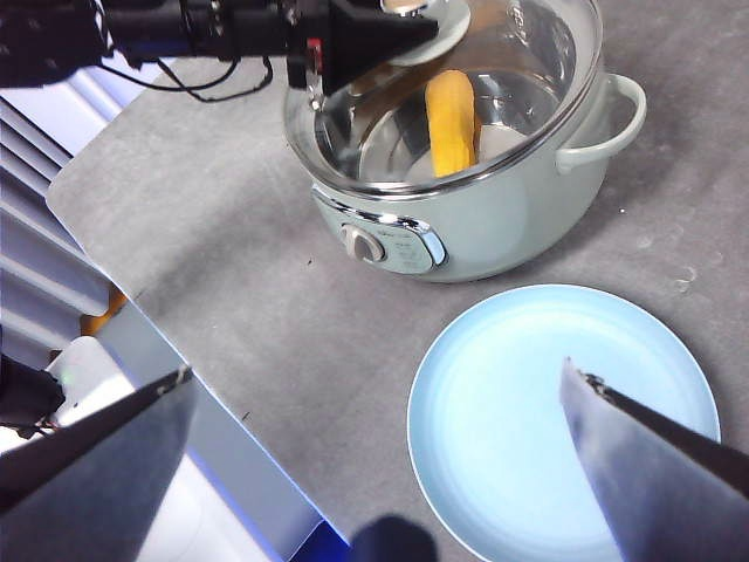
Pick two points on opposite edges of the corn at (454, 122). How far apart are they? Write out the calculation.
True size ≈ 4.2 cm
Opposite edges: (429, 125), (477, 120)
Apparent size = √((477 − 429)² + (125 − 120)²) = 48 px
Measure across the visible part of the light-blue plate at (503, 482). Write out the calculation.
True size ≈ 20.1 cm
Opposite edges: (456, 536), (641, 309)
Apparent size = √((641 − 456)² + (536 − 309)²) = 293 px
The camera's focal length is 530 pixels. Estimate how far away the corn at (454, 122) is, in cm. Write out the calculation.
Distance = focal length × true size ÷ apparent size = 530 × 4.2 ÷ 48 = 46.4 cm
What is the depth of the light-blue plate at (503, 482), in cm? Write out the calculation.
Distance = focal length × true size ÷ apparent size = 530 × 20.1 ÷ 293 = 36.4 cm
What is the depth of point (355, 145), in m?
0.48
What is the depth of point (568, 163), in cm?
34.2
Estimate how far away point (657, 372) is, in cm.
36.3
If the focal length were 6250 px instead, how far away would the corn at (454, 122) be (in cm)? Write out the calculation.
Distance = focal length × true size ÷ apparent size = 6250 × 4.2 ÷ 48 = 546.9 cm
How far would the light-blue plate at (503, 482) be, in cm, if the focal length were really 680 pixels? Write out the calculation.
Distance = focal length × true size ÷ apparent size = 680 × 20.1 ÷ 293 = 46.6 cm
